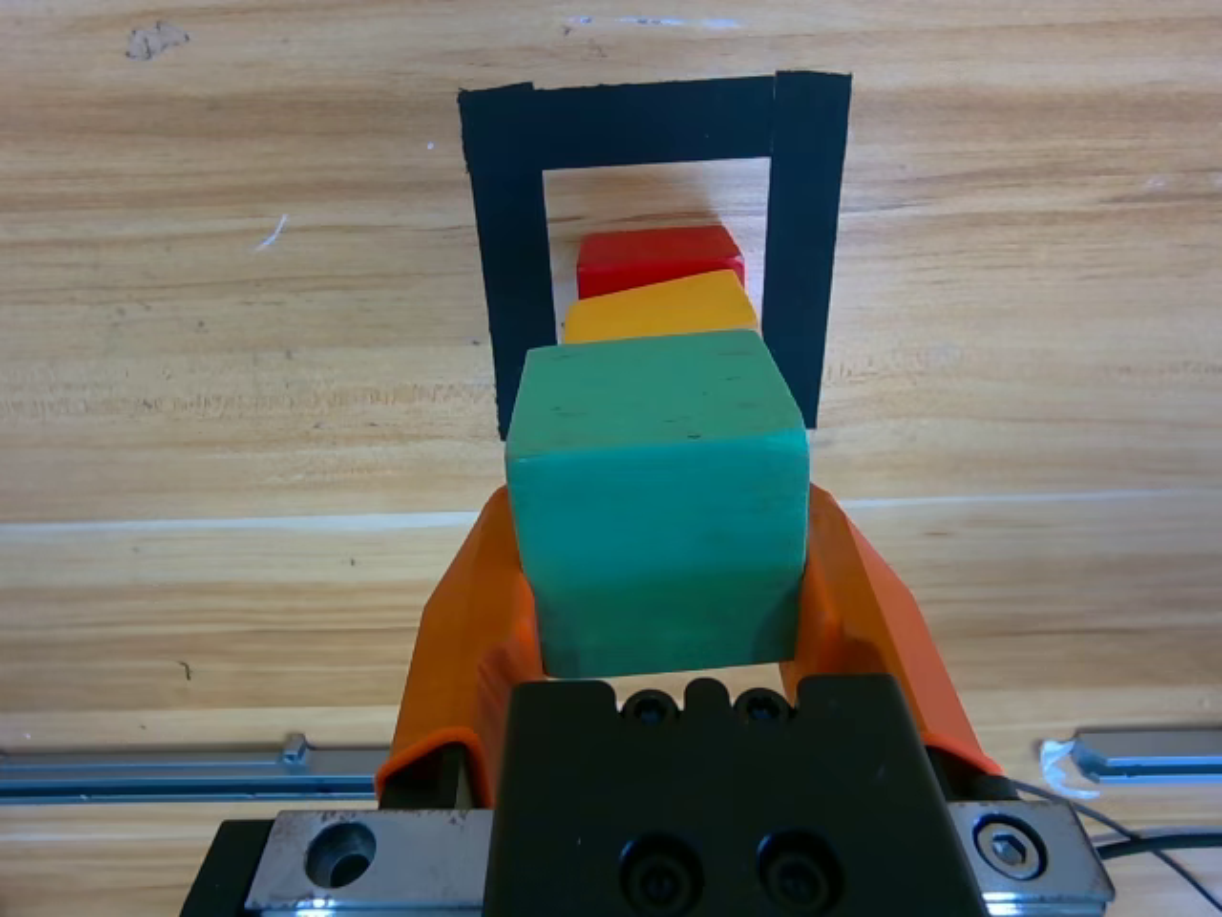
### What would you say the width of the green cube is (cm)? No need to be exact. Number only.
4

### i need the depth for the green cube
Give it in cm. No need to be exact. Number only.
11

